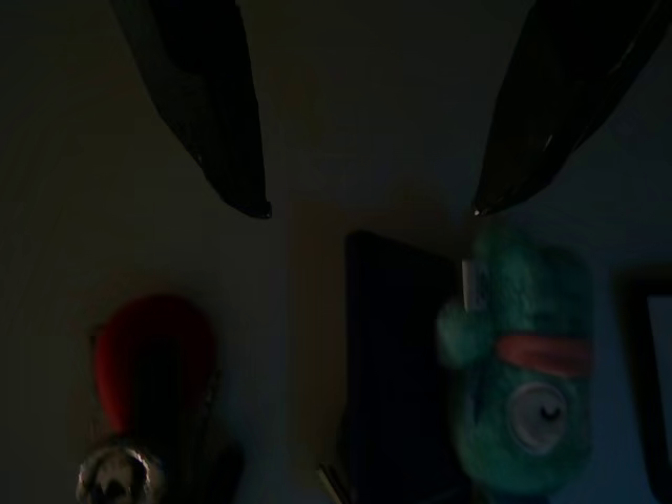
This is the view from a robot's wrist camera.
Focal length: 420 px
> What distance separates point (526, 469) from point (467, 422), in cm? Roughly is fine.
Close to 3 centimetres.
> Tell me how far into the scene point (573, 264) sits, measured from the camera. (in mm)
169 millimetres or so.
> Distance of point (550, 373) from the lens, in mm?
I'd estimate 147 millimetres.
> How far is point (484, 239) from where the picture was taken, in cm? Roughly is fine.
Estimated at 16 centimetres.
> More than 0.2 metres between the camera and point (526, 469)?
No
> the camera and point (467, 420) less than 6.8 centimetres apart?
No
